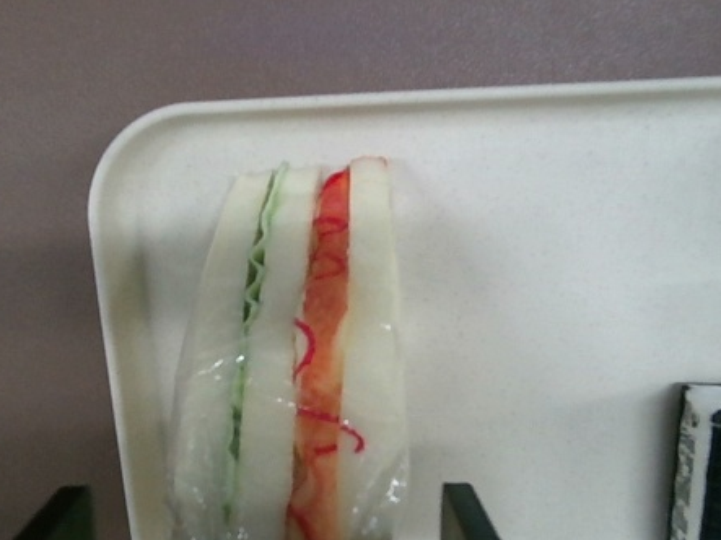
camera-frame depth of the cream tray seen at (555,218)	7.6 in
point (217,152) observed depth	7.7 in
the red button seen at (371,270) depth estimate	red button not found
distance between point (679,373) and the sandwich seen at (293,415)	5.2 in
